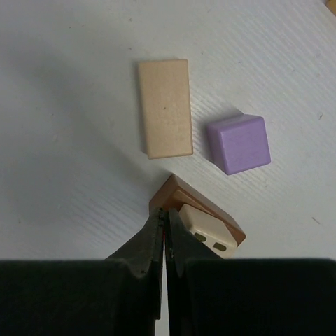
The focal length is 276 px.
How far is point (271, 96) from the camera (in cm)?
18.7
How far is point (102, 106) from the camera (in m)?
0.177
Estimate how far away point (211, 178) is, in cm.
19.8
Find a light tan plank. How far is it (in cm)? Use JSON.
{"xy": [165, 107], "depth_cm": 16.7}
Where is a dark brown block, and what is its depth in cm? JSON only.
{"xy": [181, 199], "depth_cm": 16.8}
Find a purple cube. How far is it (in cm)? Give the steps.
Location: (238, 144)
Edge pixels: (209, 148), (266, 138)
Span in pixels = √((266 - 209)² + (148 - 138)²) = 58 px
Actual span ≈ 3.7 cm
Depth = focal length × actual span / span in pixels = 276 × 3.7 / 58 = 17.6 cm
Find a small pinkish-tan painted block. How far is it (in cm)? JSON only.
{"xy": [207, 228], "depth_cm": 14.8}
